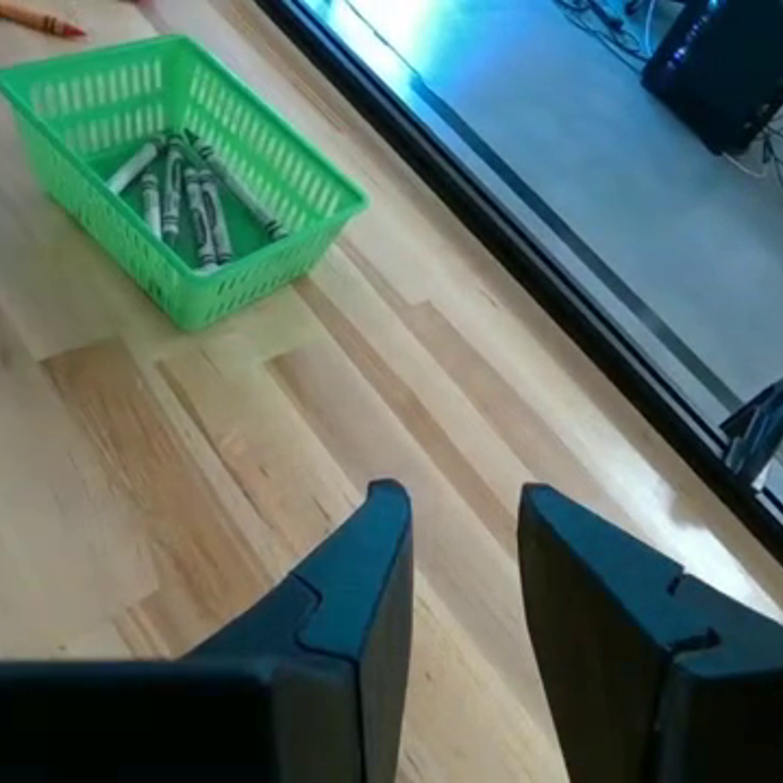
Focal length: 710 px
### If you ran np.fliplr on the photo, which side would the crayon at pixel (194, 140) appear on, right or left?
right

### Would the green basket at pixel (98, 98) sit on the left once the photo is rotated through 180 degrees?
no

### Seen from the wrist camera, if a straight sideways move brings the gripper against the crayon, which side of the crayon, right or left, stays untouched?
left

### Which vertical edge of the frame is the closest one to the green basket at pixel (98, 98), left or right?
left

